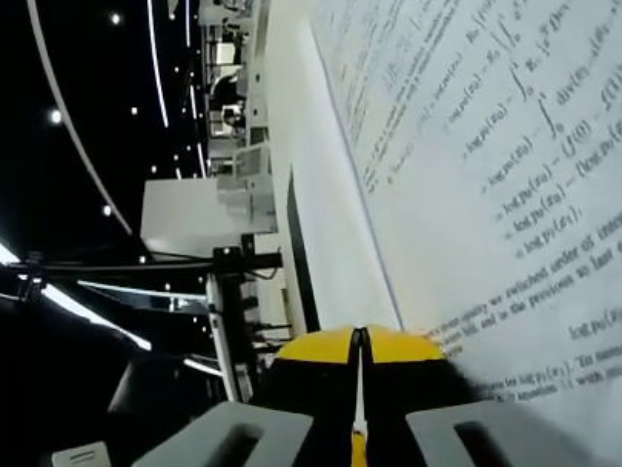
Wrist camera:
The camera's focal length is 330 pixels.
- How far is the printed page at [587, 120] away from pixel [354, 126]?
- 4.3 inches
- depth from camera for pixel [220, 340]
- 19.1 inches
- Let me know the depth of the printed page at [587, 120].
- 1.2 inches
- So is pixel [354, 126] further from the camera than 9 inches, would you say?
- no
